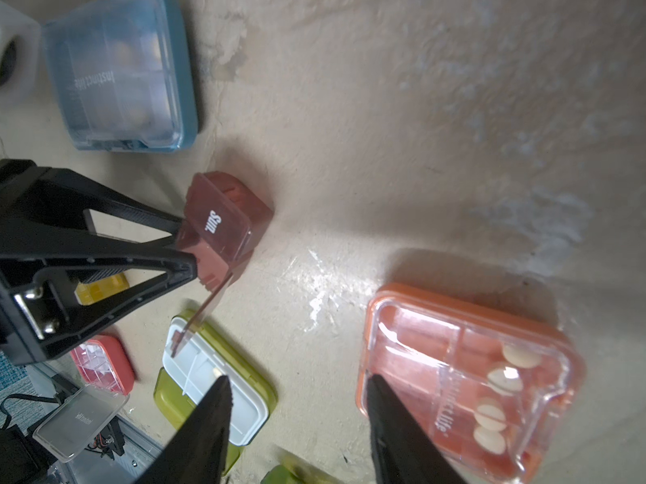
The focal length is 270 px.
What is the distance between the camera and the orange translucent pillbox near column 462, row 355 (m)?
0.123 m.
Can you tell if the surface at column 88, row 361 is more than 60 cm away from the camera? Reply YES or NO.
NO.
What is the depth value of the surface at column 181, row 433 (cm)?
6.7 cm.
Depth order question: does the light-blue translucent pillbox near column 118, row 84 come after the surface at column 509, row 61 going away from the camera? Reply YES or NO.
YES.
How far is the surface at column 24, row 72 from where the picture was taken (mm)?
103 mm.
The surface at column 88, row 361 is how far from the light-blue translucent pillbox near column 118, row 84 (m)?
0.304 m.
